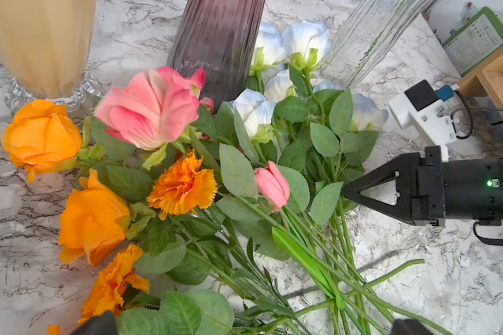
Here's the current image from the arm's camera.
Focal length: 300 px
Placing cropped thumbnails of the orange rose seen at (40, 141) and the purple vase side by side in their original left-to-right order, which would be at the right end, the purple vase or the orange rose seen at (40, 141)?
the purple vase

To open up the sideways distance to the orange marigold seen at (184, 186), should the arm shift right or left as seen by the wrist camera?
right

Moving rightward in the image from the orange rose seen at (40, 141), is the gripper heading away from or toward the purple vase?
toward

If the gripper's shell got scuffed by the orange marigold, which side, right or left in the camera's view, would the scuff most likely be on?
left

